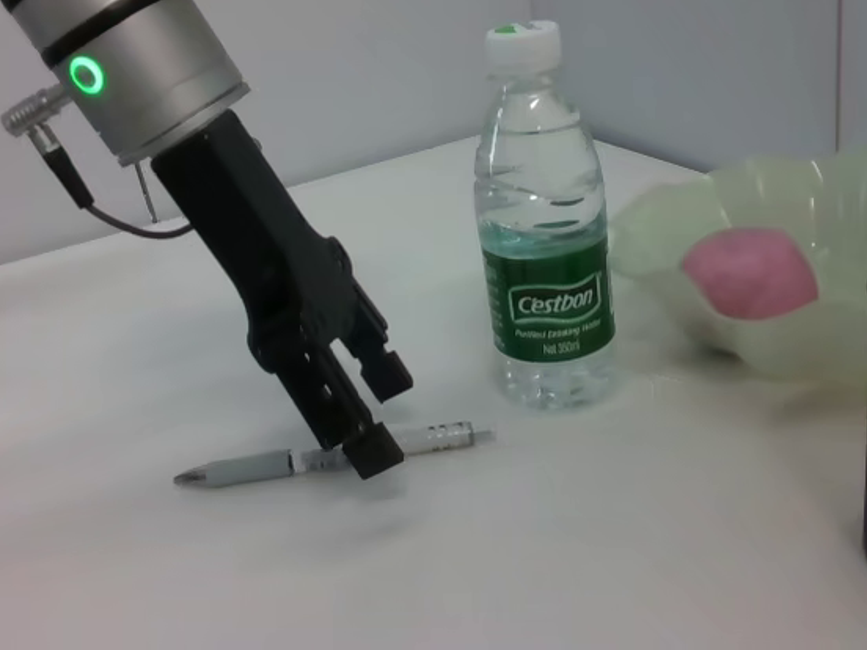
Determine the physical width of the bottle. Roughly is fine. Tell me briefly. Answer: roughly 6 centimeters
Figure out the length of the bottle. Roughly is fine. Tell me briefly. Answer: Estimated 18 centimeters.
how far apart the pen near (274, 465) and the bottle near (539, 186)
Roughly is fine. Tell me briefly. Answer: Just about 18 centimeters.
